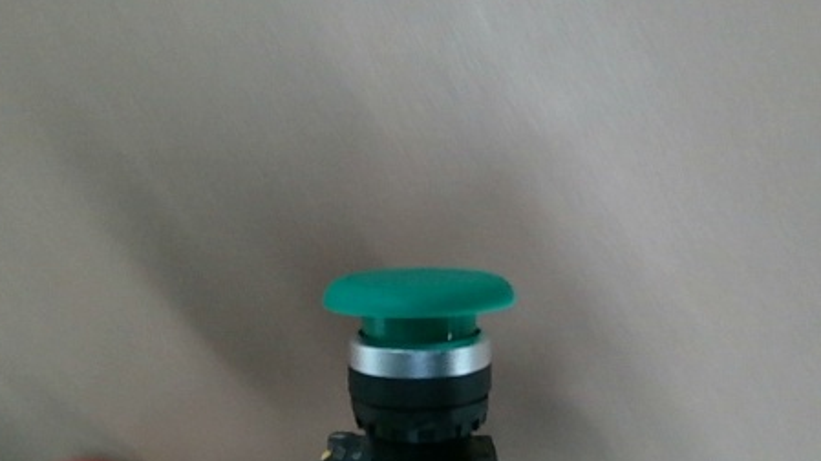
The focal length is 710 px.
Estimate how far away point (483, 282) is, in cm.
15.0
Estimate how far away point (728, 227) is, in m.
0.191
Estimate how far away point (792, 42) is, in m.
0.183
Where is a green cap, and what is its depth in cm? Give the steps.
Pixel: (415, 308)
Opposite edges: (326, 307), (503, 307)
Apparent span = 503 − 326 = 177 px
True span ≈ 3.6 cm
Distance = focal length × true span / apparent span = 710 × 3.6 / 177 = 14.4 cm
